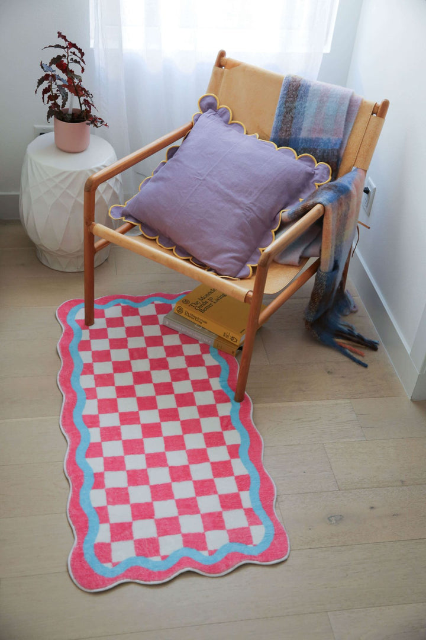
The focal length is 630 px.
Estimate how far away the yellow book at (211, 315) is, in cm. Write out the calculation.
Opposite edges: (178, 301), (245, 334)
Real size ≈ 23.7 cm
Size in the image = sqrt((245 - 178)^2 + (334 - 301)^2) = 75 px
Distance from the camera = focal length * real size / size in the image = 630 * 23.7 / 75 = 199.1 cm
